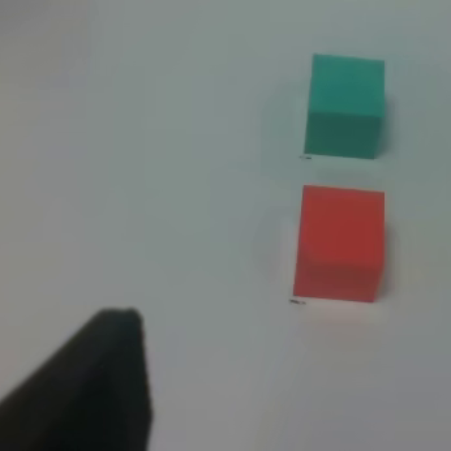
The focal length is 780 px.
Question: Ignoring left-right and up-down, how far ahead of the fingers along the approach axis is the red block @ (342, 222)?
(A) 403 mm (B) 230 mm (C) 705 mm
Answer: B

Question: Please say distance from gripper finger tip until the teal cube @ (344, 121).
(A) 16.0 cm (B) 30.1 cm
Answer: B

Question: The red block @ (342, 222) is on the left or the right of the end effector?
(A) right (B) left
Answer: A

